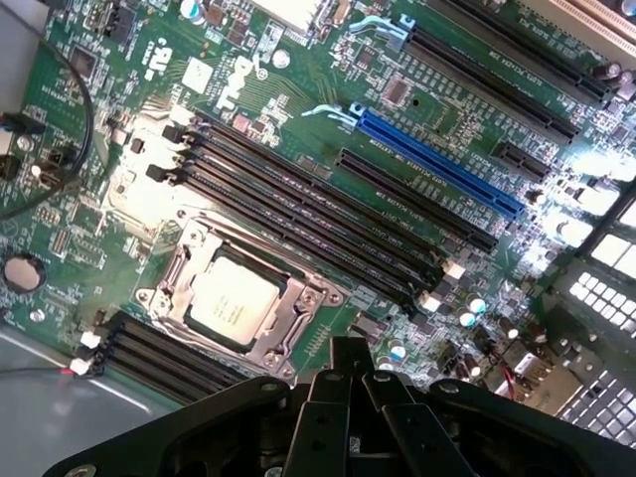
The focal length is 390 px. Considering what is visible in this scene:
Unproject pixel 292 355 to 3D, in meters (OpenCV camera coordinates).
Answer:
(-0.015, 0.066, 0.229)

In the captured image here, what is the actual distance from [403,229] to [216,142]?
10.5cm

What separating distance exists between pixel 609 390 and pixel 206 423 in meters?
0.178

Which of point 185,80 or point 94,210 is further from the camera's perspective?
point 94,210

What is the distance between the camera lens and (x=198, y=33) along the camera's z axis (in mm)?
183

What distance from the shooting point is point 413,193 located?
18.9 cm

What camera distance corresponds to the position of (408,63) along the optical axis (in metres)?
0.181

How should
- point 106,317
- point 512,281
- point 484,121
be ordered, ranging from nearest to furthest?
point 484,121 < point 512,281 < point 106,317

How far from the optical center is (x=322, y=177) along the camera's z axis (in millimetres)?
199

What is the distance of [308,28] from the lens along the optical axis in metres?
0.179

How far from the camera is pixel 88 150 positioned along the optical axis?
203 millimetres

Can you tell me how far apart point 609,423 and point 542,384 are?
40 millimetres

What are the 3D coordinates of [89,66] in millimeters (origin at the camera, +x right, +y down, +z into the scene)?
(-112, -87, 191)

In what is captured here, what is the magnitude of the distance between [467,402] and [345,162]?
0.122 metres

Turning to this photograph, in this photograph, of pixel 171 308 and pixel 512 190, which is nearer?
pixel 512 190

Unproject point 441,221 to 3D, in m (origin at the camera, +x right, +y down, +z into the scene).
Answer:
(0.061, -0.011, 0.191)

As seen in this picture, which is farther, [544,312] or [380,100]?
[544,312]

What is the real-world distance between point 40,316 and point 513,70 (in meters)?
0.292

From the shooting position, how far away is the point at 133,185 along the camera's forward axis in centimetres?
20.7

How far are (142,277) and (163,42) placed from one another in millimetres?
125

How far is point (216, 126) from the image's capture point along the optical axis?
0.625 ft

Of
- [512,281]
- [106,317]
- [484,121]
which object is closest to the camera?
[484,121]

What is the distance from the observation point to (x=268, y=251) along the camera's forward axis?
0.684 ft
